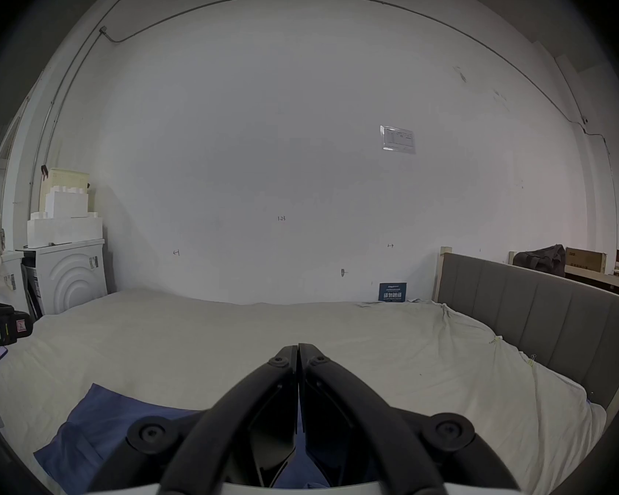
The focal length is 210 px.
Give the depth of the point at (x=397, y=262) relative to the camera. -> 44.7 in
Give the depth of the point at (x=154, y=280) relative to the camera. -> 43.1 in
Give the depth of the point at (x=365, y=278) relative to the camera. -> 44.7 in
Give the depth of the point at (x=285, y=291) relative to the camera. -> 44.2 in
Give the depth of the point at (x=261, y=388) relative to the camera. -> 2.5 in
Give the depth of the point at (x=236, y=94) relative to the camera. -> 40.0 in
